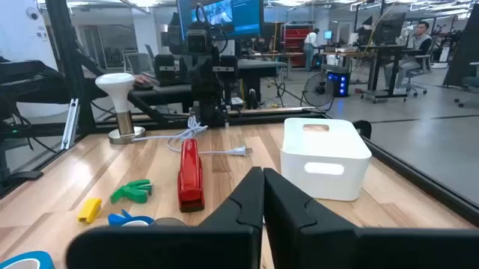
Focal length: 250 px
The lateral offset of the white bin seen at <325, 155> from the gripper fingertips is 4.7in to the right.
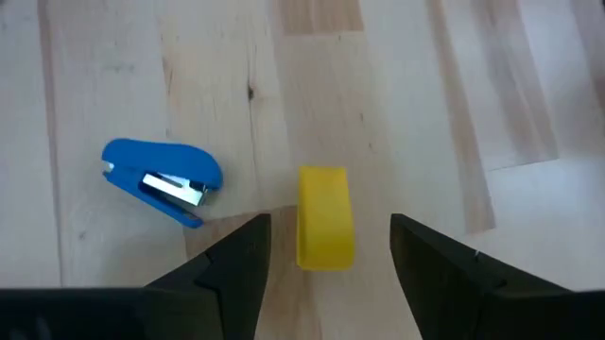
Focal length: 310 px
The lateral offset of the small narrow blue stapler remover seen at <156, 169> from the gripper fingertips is 2.3in to the left.
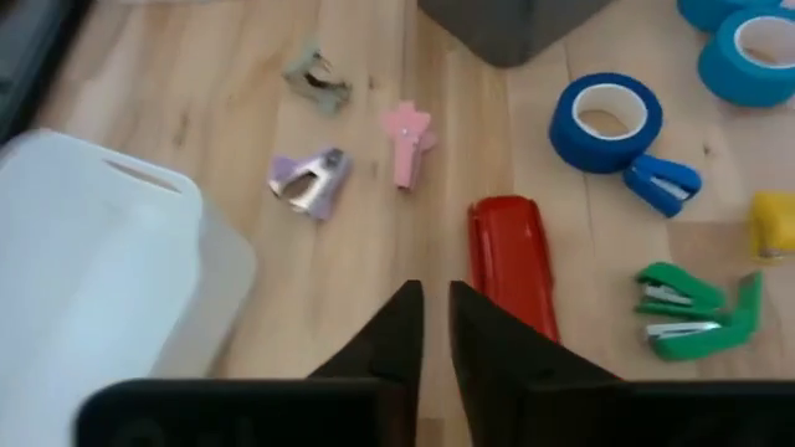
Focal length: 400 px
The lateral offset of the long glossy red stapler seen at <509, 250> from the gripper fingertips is 1.9in to the right.
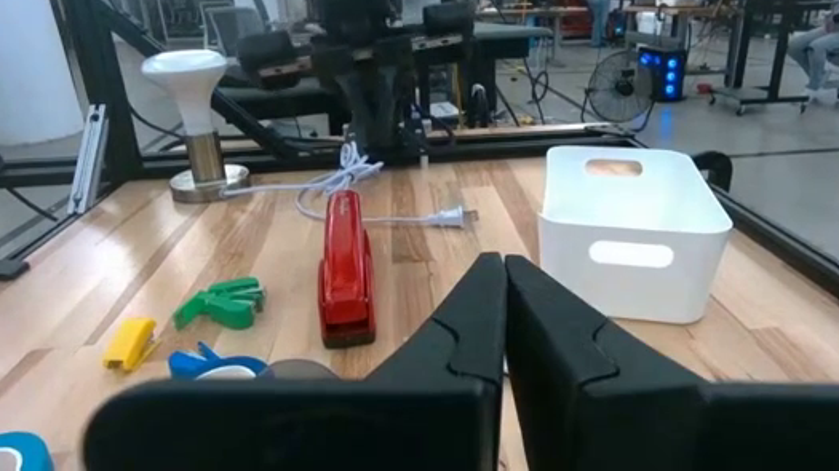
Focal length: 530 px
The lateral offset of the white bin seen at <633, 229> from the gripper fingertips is 4.6in to the right.
